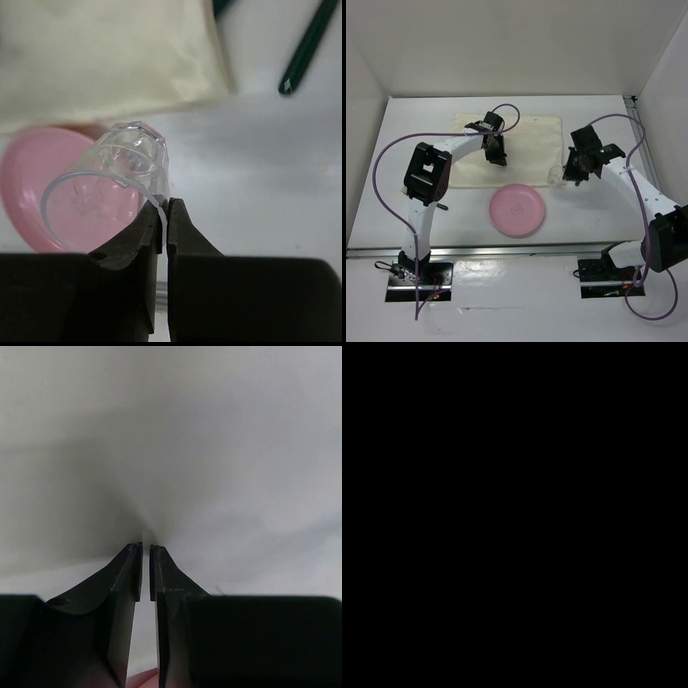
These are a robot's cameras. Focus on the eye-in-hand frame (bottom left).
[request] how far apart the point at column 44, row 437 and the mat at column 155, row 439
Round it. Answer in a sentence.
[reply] The distance from the point at column 44, row 437 to the mat at column 155, row 439 is 4 centimeters.
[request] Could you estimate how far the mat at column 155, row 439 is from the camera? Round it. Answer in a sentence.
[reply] The depth of the mat at column 155, row 439 is 12 centimeters.
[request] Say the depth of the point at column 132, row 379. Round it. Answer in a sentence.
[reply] The distance from the camera to the point at column 132, row 379 comes out to 10 centimeters.
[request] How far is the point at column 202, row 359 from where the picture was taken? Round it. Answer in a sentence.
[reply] The point at column 202, row 359 sits 11 centimeters from the camera.
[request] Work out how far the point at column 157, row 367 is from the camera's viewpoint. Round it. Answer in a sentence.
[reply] From the viewpoint of this photo, the point at column 157, row 367 is 10 centimeters away.
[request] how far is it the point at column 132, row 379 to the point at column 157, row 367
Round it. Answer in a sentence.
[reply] The segment joining the point at column 132, row 379 and the point at column 157, row 367 has a length of 1 centimeter.
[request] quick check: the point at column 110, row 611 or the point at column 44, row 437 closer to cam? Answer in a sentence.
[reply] The point at column 110, row 611 and the point at column 44, row 437 differ in depth, and the closer of them is the point at column 110, row 611.
